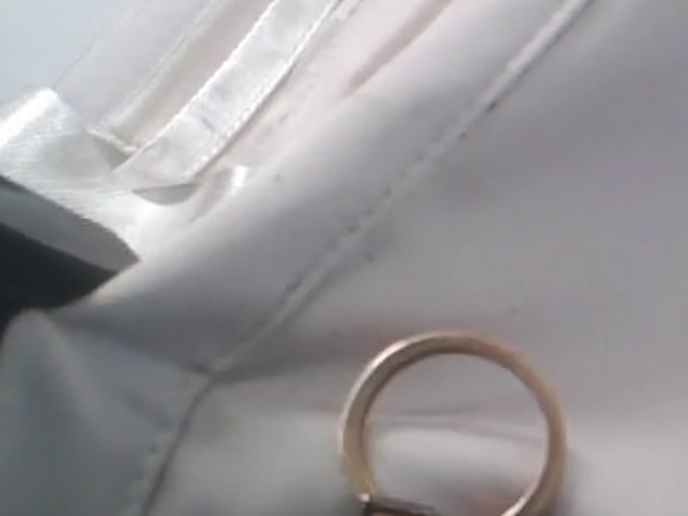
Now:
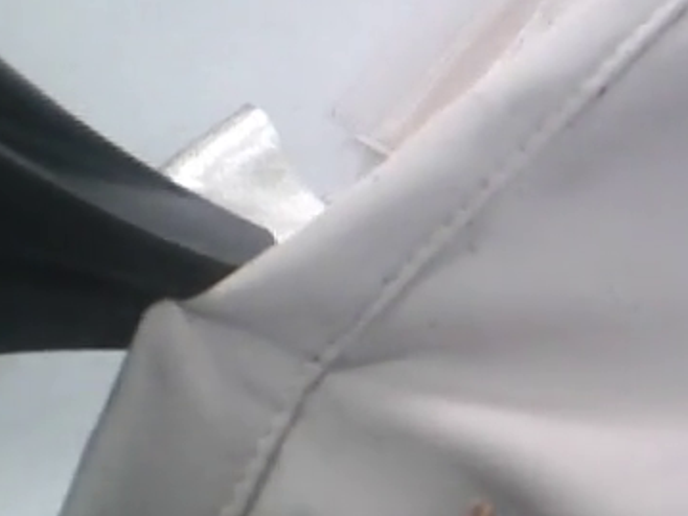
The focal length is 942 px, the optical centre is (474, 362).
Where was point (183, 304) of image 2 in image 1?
[52, 314]
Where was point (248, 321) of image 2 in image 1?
[133, 334]
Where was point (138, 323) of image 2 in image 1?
[2, 336]
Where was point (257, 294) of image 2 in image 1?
[150, 302]
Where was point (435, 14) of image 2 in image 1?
out of view
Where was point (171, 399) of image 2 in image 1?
[46, 426]
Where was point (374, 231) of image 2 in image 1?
[279, 236]
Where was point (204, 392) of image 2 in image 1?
[85, 416]
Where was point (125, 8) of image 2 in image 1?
out of view
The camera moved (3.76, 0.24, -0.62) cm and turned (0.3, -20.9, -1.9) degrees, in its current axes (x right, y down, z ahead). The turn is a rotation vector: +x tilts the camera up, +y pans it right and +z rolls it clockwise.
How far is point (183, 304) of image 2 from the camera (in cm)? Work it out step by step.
In image 1: (52, 314)
Lens distortion: small
Without the rotation = (52, 314) rotated by (-0.3, 20.9, 1.9) degrees = (422, 316)
Disparity in x = 422 - 183 = 239 px
Pixels from centre = 422 - 474 = -52 px
Depth = (focal length × move right - pixels from centre × move ahead) / disparity = (942 × 3.76 - (-52) × (-0.62)) / 239 = (3541.92 - 32.24) / 239 = 3509.68 / 239 = 14.7 cm
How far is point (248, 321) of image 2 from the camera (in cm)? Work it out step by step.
In image 1: (133, 334)
Lens distortion: small
Without the rotation = (133, 334) rotated by (-0.3, 20.9, 1.9) degrees = (491, 335)
Disparity in x = 491 - 248 = 243 px
Pixels from centre = 491 - 474 = 17 px
Depth = (focal length × move right - pixels from centre × move ahead) / disparity = (942 × 3.76 - 17 × (-0.62)) / 243 = (3541.92 - (-10.54)) / 243 = 3552.46 / 243 = 14.6 cm
